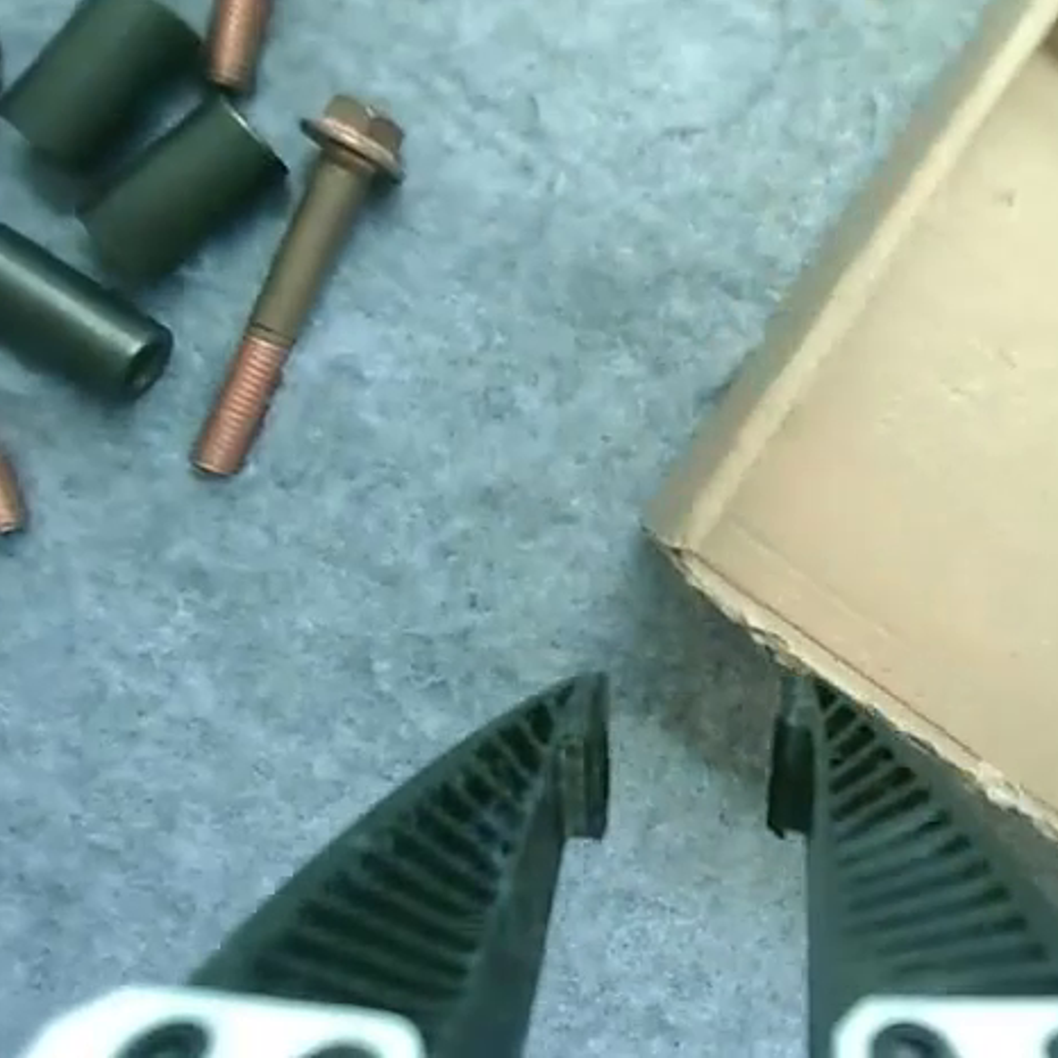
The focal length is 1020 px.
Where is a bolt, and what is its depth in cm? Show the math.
Pixel: (294, 275)
Edges: (251, 447), (366, 103)
Size in the image = √((366 - 251)² + (447 - 103)²) = 363 px
True size ≈ 6.9 cm
Distance from the camera = focal length × true size / size in the image = 1020 × 6.9 / 363 = 19.4 cm
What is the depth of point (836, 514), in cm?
21.9
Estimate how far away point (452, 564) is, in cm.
20.9
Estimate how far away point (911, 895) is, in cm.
9.0
